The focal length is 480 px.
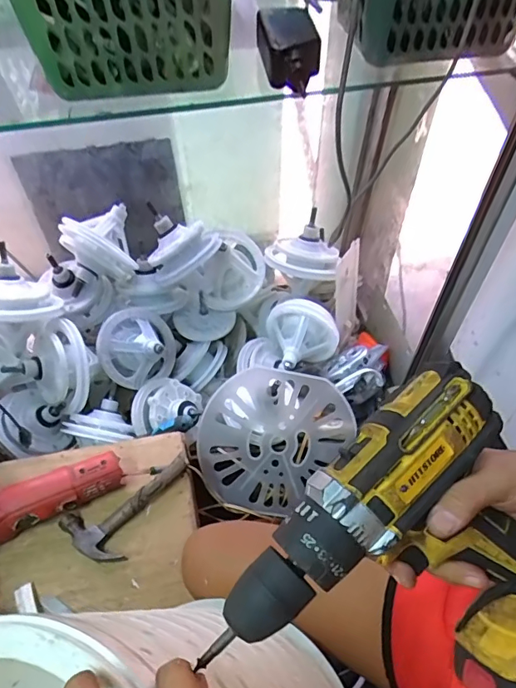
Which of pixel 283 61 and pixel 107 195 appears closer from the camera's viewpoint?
pixel 283 61

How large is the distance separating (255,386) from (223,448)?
0.123m

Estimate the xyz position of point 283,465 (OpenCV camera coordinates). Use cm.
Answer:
(4.8, 22.9, 84.5)

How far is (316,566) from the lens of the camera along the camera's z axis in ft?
0.773

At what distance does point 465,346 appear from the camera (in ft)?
2.811

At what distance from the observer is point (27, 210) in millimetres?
1154

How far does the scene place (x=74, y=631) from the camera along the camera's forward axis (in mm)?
251

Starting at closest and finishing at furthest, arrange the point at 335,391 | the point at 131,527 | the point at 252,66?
the point at 252,66 → the point at 131,527 → the point at 335,391

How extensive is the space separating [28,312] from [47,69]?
43.9cm

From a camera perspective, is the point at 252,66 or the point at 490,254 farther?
the point at 490,254

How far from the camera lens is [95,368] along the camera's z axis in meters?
0.933

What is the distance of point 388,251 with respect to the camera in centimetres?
101.7

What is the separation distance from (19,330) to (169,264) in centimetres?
28.6

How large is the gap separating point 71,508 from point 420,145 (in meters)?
0.788

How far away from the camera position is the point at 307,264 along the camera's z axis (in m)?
1.000

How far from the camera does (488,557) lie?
10.61 inches

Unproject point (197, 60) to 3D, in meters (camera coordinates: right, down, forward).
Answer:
(-0.052, -0.240, 0.497)

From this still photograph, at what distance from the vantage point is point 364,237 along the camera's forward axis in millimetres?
1112

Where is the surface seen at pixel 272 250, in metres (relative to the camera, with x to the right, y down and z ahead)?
(0.032, -0.171, 1.053)

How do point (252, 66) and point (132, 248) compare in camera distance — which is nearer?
point (252, 66)

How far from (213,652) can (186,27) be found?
487 mm

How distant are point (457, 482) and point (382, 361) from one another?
74.4 cm

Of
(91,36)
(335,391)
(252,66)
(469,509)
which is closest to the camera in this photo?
(469,509)
